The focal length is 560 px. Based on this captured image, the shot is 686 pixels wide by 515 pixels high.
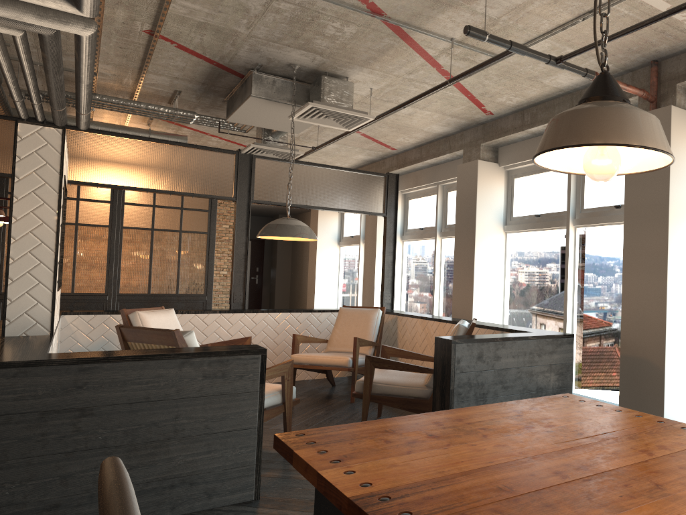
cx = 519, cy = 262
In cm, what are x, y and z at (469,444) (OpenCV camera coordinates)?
(-14, 50, 154)

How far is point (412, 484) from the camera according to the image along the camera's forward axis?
4.04ft

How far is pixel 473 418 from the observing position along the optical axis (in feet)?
5.99

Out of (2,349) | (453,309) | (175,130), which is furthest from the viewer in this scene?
(175,130)

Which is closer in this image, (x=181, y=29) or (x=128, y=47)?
(x=181, y=29)

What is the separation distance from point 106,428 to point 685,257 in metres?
3.88

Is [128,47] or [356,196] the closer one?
[128,47]

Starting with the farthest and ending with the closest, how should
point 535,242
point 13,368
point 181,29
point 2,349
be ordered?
point 535,242 → point 181,29 → point 2,349 → point 13,368

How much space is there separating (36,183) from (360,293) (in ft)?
22.9

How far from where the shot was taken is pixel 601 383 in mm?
5582

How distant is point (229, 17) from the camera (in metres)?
4.07

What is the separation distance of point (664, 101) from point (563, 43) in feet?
3.17

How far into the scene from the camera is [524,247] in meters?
6.65

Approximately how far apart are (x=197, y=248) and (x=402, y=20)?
515 centimetres

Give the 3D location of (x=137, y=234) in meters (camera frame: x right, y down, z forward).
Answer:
(-4.85, -0.36, 7.07)

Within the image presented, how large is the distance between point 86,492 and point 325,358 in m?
2.90

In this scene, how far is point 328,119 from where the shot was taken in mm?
5268

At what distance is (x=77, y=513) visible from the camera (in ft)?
8.47

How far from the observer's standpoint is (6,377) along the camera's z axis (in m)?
2.43

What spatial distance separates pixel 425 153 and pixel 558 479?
22.7 feet

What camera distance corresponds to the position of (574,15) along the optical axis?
388 centimetres

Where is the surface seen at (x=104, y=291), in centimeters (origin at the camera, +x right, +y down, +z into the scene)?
(-511, 35, 686)
